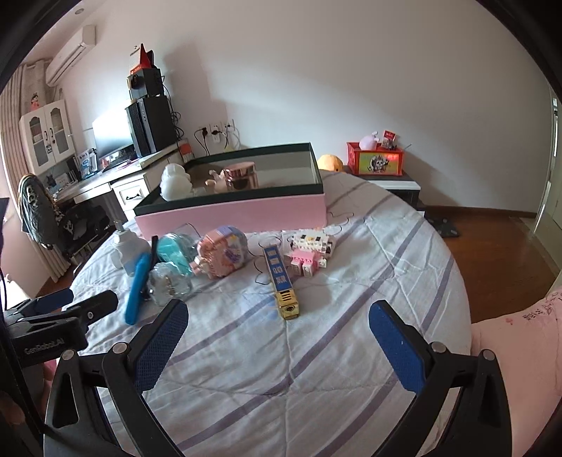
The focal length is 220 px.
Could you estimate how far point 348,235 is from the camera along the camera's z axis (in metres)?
0.239

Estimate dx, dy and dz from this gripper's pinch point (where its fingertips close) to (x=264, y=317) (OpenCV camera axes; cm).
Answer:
(-1.1, 2.7, 4.1)

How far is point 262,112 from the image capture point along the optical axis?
117.8 cm

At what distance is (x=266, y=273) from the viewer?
0.696 feet

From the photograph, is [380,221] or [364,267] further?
[380,221]

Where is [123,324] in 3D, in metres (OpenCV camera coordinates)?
(-0.157, 0.085, 0.169)

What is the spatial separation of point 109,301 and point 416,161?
1668 mm

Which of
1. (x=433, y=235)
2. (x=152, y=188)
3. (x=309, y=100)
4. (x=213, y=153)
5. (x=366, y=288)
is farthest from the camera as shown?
(x=213, y=153)

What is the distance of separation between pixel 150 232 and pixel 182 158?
47.17 inches

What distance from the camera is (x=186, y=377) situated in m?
0.128

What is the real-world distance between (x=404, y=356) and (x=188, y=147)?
1505mm

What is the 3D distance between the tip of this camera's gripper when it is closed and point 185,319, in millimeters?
56

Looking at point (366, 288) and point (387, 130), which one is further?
point (387, 130)

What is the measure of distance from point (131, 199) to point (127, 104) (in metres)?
0.611

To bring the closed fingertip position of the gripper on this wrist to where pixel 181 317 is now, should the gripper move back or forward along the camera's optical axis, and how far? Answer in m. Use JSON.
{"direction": "back", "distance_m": 0.032}

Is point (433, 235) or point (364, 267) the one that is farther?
point (433, 235)

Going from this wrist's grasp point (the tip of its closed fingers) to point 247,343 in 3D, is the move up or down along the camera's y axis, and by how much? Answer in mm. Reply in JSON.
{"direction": "down", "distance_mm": 42}

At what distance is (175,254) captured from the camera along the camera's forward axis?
209 mm

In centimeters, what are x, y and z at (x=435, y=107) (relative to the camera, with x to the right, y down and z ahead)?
(106.7, -90.3, 95.1)

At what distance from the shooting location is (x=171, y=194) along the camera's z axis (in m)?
0.281

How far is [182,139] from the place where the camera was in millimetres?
1292

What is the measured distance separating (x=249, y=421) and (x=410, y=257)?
20.6cm

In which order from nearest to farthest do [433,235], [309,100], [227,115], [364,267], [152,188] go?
[364,267] → [433,235] → [152,188] → [309,100] → [227,115]

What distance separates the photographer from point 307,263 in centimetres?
19.4

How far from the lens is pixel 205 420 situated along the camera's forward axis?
0.100m

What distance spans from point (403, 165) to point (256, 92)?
108.3cm

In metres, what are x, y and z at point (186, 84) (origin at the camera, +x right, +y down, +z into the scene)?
(-0.598, -1.037, 1.071)
